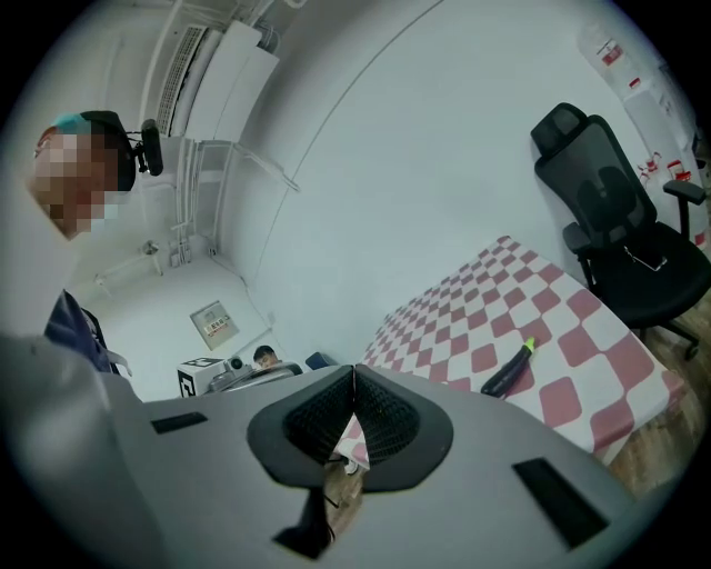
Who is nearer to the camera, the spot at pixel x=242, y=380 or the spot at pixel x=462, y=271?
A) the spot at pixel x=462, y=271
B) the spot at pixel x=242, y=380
B) the spot at pixel x=242, y=380
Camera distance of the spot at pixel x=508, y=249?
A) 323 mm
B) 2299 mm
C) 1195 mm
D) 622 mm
D) 622 mm
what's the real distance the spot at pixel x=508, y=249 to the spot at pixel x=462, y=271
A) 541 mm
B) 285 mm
B) 285 mm
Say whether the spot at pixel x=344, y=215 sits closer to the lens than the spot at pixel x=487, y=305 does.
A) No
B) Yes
A) No
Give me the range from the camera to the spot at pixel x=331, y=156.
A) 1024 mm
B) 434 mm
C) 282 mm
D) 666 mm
A) 1024 mm
